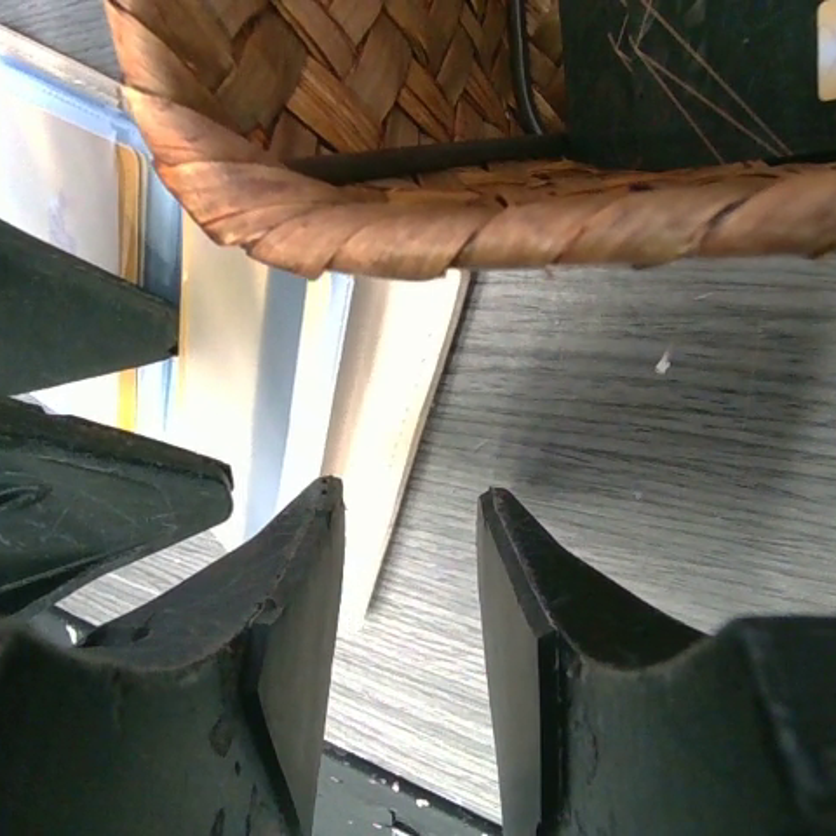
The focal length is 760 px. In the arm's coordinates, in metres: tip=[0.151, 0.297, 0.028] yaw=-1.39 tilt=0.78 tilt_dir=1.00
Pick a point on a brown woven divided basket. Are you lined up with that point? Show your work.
Brown woven divided basket: pixel (274, 82)
Going straight down, the gripper lands at: (455, 476)
Offset right in the image ≈ 0.021 m, ignoring height (the point only appears left of the landing spot because of the viewpoint)
Offset up in the image ≈ 0.074 m
Image right, in the arm's axes = (cos(yaw), sin(yaw)) = (cos(-1.39), sin(-1.39)) = (0.180, -0.984)
Image up, in the arm's axes = (-sin(yaw), cos(yaw)) = (0.984, 0.180)
Move = offset right × image right + offset up × image up = 0.021 × (0.180, -0.984) + 0.074 × (0.984, 0.180) = (0.077, -0.007) m
New position = tip + move = (0.151, 0.297) + (0.077, -0.007) = (0.228, 0.290) m
Length of the move = √(0.077² + (-0.007)²) = 0.077 m
Lined up (within 0.02 m)? 0.077 ≥ 0.02, so no
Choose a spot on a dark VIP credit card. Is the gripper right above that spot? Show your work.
Dark VIP credit card: pixel (709, 79)
Going straight down, the gripper lands at: (455, 476)
Offset right in the image ≈ 0.048 m
Offset up in the image ≈ 0.077 m
Image right, in the arm's axes = (cos(yaw), sin(yaw)) = (cos(-1.39), sin(-1.39)) = (0.180, -0.984)
Image up, in the arm's axes = (-sin(yaw), cos(yaw)) = (0.984, 0.180)
Move = offset right × image right + offset up × image up = 0.048 × (0.180, -0.984) + 0.077 × (0.984, 0.180) = (0.084, -0.033) m
New position = tip + move = (0.151, 0.297) + (0.084, -0.033) = (0.235, 0.264) m
Length of the move = √(0.084² + (-0.033)²) = 0.090 m
Lined up (within 0.02 m)? 0.090 ≥ 0.02, so no
